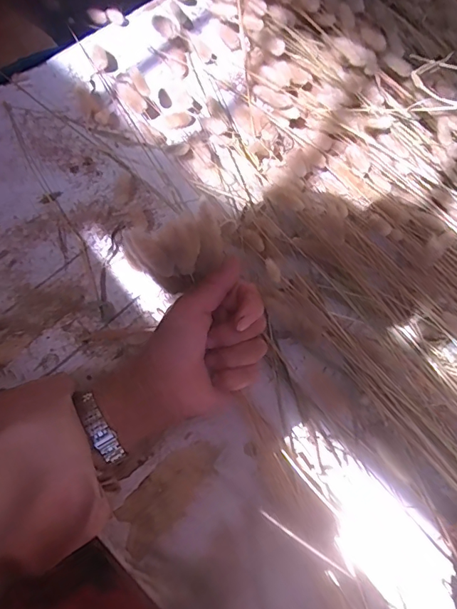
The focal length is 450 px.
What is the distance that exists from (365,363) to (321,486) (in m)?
0.10

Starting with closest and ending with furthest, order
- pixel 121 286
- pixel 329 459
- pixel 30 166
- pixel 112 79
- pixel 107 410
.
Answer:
pixel 107 410
pixel 329 459
pixel 121 286
pixel 30 166
pixel 112 79

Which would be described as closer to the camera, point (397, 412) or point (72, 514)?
point (72, 514)

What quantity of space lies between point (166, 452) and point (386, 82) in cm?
41.7

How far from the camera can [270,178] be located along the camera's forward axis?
0.46 m

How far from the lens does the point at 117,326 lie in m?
0.39

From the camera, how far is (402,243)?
1.395 feet

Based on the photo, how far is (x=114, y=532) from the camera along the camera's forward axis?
323mm

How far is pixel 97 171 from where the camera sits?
46.7cm

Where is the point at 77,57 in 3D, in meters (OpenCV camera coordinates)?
(-0.194, -0.316, 0.574)

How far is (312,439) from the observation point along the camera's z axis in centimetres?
35.9

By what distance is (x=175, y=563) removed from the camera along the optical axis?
1.042 ft

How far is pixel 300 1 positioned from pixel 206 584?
0.59 meters

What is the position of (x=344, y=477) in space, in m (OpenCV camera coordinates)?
(0.089, 0.133, 0.343)

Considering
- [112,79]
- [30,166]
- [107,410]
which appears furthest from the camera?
[112,79]

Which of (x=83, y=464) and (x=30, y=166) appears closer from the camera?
(x=83, y=464)

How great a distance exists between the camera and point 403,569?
0.33 meters

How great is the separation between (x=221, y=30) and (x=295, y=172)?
24.5 centimetres

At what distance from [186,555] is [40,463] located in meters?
0.13

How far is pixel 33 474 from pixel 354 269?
0.31 metres

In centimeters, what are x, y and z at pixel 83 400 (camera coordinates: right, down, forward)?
(-10.2, 6.7, 31.4)

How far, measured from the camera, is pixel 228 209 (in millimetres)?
434

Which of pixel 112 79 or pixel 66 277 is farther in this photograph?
pixel 112 79
